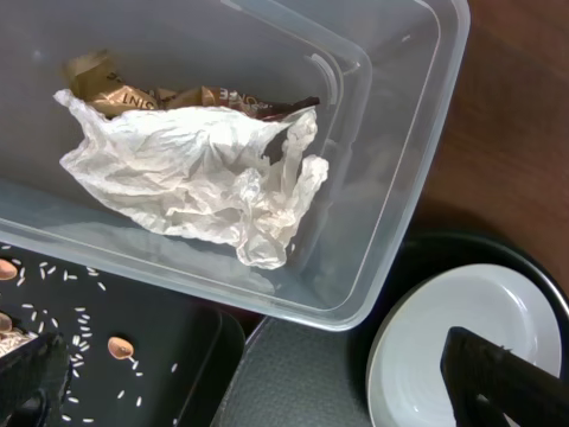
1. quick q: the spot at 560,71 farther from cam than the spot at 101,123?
yep
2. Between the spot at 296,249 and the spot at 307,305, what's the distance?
3.5 inches
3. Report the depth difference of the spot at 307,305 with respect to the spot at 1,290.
-1.3 inches
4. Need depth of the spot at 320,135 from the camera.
11.5 inches
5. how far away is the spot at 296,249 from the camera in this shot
11.5 inches
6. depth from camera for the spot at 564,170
14.6 inches
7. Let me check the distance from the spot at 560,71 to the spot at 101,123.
15.3 inches
